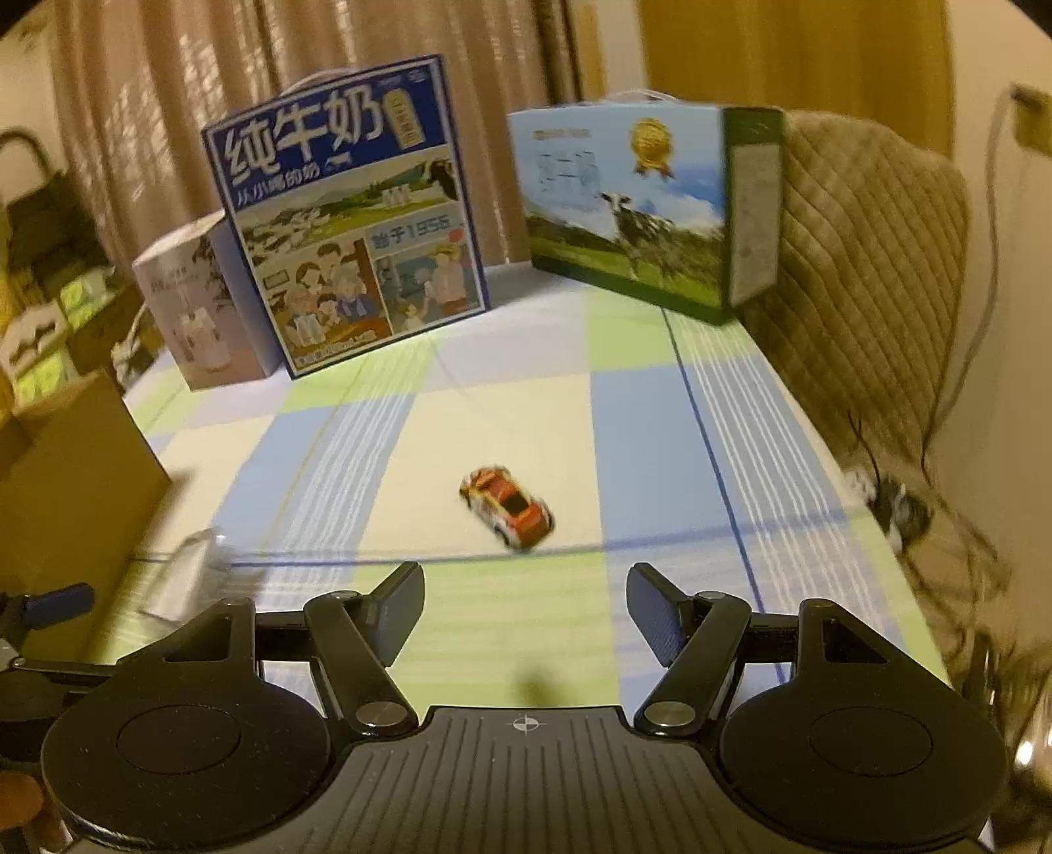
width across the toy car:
2.8 centimetres.
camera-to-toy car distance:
26.7 centimetres.
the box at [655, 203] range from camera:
39.3 centimetres.
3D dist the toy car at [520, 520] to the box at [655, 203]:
31.6 centimetres.
